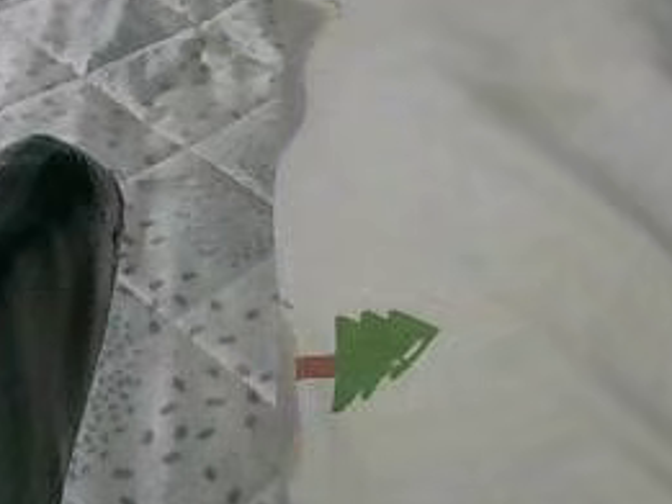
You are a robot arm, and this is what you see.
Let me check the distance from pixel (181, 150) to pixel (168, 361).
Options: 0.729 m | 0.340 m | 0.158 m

0.158 m

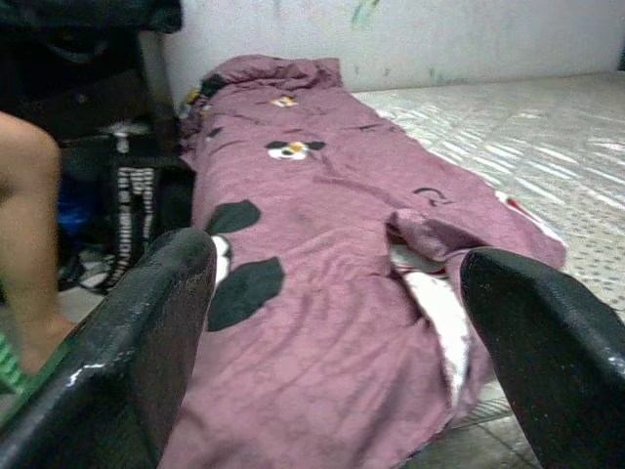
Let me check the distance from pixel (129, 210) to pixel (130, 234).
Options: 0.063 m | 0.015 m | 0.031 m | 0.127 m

0.063 m

